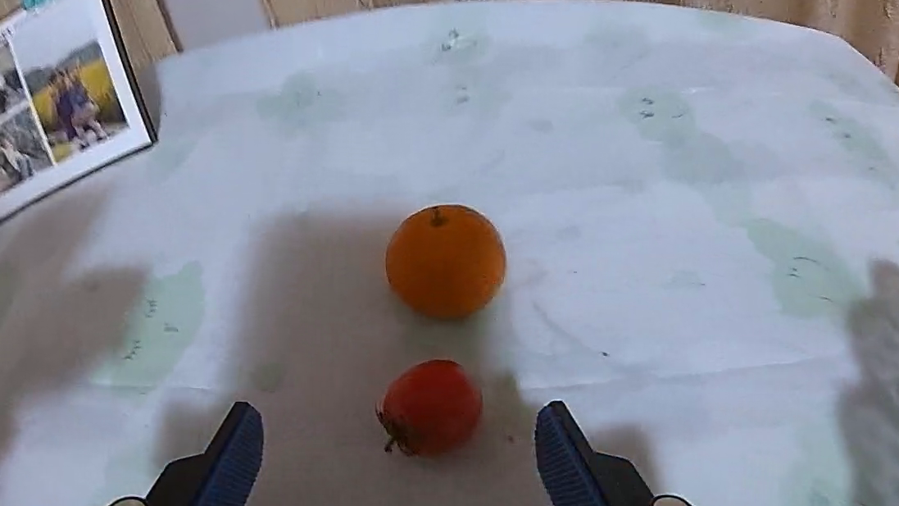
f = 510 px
> If the items were listed from top to bottom as they appear in the image, would the small red fruit located at column 431, row 407 come after the orange located at column 445, row 260?
yes
> Scrolling through this picture from its upper end, which of the small red fruit located at column 431, row 407 or the orange located at column 445, row 260 do you come across first?
the orange
